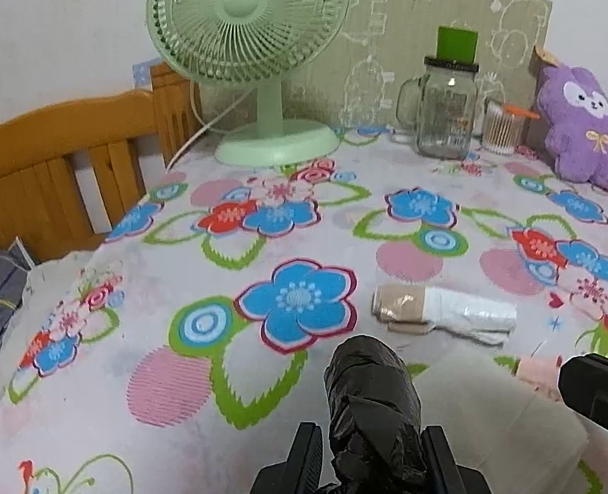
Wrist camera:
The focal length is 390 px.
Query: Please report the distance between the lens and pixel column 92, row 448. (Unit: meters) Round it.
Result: 0.17 m
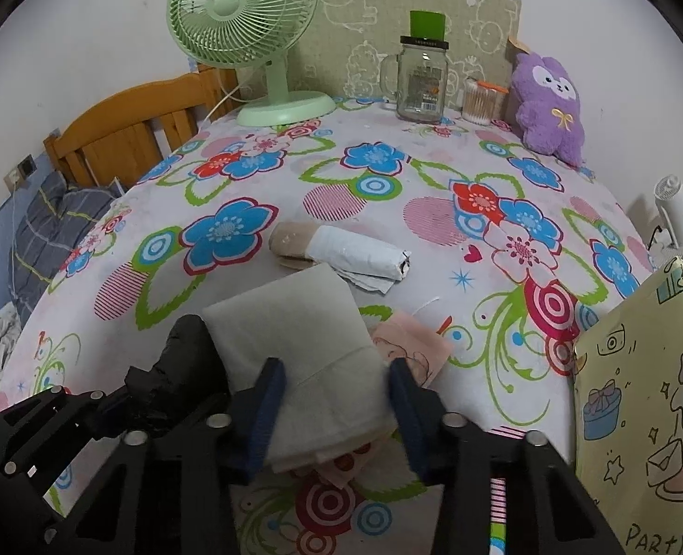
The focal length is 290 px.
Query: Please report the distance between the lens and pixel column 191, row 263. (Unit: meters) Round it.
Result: 0.20 m
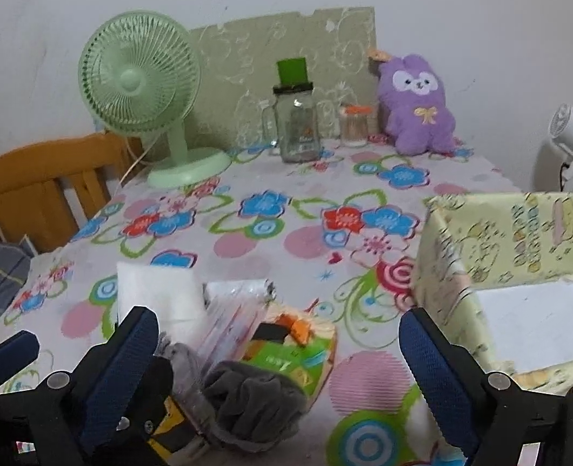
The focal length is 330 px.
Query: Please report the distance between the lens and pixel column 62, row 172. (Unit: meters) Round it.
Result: 0.73 m
